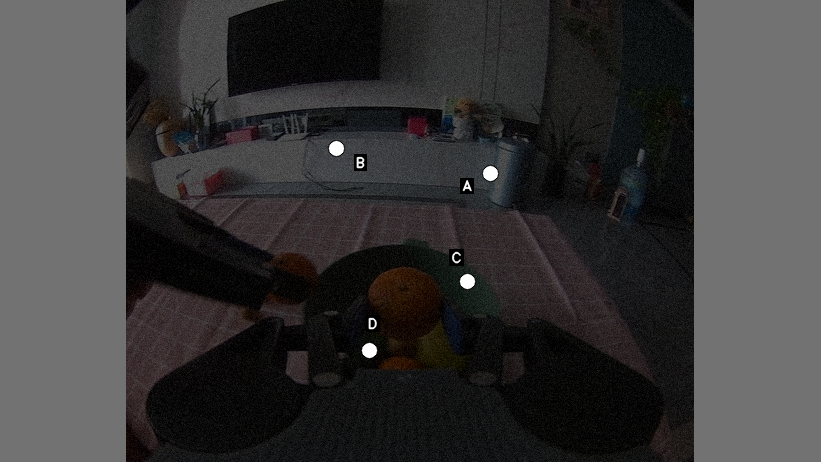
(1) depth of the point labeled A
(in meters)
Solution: 1.70 m.
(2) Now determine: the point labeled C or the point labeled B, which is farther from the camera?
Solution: The point labeled B.
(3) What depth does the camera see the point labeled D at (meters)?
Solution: 0.24 m.
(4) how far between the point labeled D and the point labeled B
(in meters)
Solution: 1.60 m.
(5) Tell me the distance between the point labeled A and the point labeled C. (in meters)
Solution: 1.56 m.
